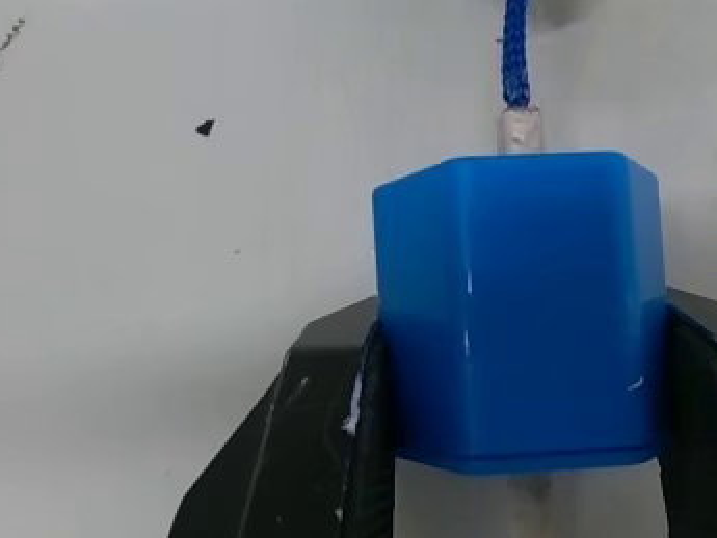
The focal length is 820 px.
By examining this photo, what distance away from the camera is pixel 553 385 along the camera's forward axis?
7.8cm

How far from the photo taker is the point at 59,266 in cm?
11.3

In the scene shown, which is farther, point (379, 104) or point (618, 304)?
point (379, 104)

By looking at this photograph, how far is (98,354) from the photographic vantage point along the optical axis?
11.0 centimetres

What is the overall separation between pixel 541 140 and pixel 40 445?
7.5 centimetres

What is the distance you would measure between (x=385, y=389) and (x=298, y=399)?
0.015 m

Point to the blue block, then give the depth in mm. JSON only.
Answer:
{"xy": [520, 310], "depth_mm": 79}

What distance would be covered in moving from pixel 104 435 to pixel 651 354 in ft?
0.224

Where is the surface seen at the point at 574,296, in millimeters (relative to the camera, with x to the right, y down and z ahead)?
(21, 3, 78)

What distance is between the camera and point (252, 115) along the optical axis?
0.113m

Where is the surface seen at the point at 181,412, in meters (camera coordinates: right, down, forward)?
(-0.022, 0.018, 0.106)

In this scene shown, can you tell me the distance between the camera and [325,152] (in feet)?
0.363

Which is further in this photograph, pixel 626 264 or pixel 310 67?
pixel 310 67

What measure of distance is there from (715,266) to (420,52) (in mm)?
49

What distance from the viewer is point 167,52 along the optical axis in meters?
0.118

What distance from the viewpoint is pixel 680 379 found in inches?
3.11

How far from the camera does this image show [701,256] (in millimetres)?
101

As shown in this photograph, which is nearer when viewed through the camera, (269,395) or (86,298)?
(269,395)
